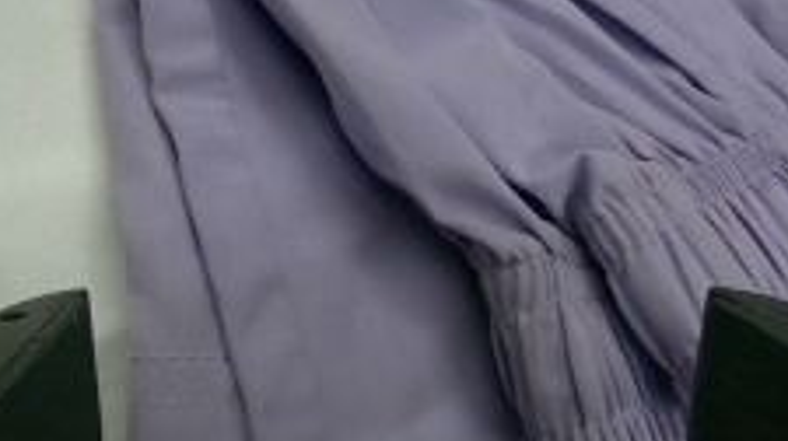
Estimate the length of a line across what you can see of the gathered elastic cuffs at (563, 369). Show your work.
Real size ≈ 2.2 cm
Opposite edges: (510, 391), (634, 341)
Size in pixels = √((634 - 510)² + (391 - 341)²) = 134 px
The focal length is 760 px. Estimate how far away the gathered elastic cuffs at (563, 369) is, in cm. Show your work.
Depth = focal length × real size / size in pixels = 760 × 2.2 / 134 = 12.5 cm
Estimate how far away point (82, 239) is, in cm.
11.6
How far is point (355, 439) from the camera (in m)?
0.118
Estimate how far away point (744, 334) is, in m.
0.080
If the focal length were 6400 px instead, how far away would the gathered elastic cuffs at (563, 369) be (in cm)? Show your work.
Depth = focal length × real size / size in pixels = 6400 × 2.2 / 134 = 105.1 cm
